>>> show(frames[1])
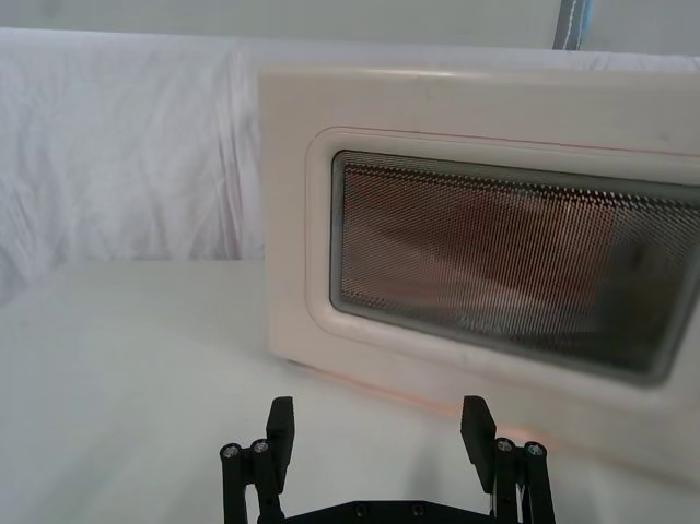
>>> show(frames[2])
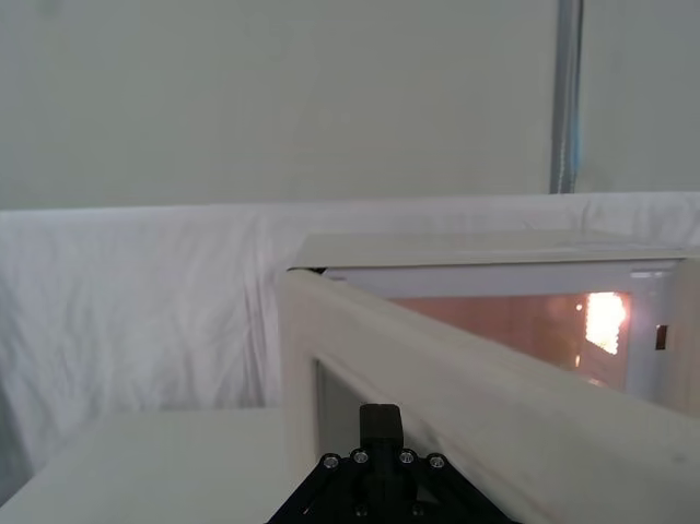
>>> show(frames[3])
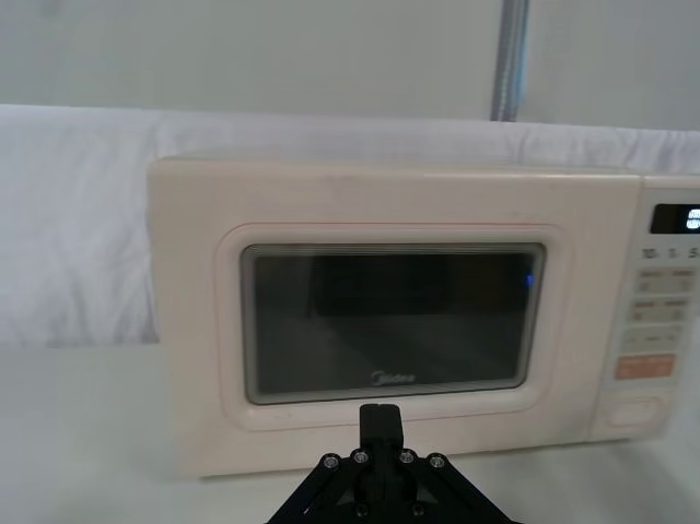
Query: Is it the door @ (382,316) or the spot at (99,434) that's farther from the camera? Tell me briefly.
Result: The spot at (99,434) sits farther back.
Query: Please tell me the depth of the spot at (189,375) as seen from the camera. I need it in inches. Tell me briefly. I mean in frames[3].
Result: The camera is 12.0 inches from the spot at (189,375).
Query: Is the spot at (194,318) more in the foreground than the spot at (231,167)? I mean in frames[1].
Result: Yes.
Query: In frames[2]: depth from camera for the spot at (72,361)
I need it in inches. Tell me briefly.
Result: Its depth is about 27.7 inches.
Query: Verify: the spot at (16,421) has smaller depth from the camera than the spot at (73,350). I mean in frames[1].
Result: Yes.
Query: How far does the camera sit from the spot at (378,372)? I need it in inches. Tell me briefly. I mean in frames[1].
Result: I'd say 14.9 inches.
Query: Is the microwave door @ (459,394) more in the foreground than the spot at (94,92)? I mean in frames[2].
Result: Yes.
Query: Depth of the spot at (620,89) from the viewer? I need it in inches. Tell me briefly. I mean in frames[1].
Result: Roughly 9.0 inches from the viewpoint.
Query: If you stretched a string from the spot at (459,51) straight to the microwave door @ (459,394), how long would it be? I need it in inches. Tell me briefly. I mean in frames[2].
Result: Somewhere around 34.7 inches.
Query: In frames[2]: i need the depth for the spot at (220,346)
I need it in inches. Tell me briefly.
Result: It's 28.1 inches away.
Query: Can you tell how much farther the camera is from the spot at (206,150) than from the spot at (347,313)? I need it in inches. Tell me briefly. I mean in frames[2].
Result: The spot at (206,150) is 24.5 inches farther back.
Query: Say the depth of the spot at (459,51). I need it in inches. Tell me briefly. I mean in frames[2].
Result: About 34.9 inches from the camera.
